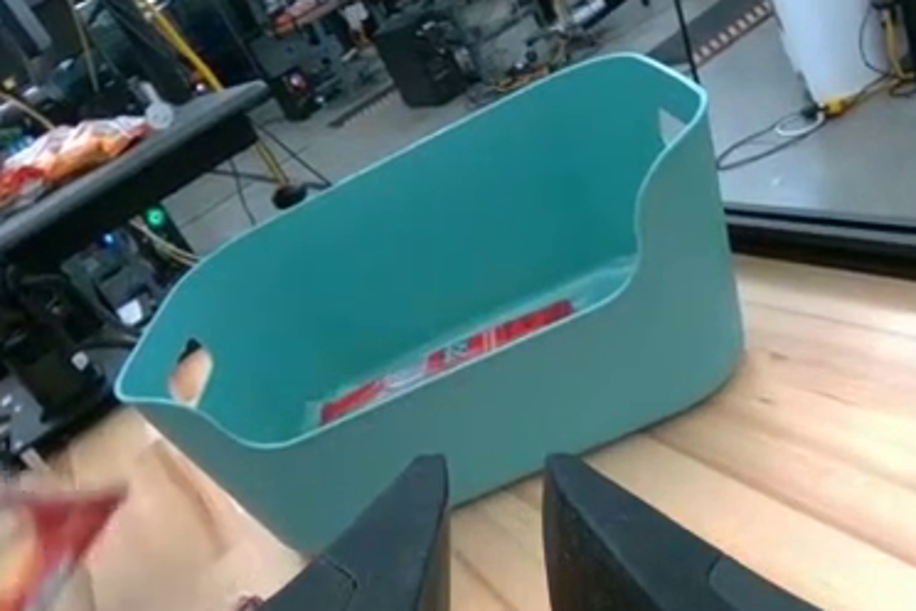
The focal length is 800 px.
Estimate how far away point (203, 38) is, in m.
4.14
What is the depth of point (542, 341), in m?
0.32
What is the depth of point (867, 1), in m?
2.36
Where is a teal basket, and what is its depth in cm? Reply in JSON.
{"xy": [545, 208], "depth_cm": 46.6}
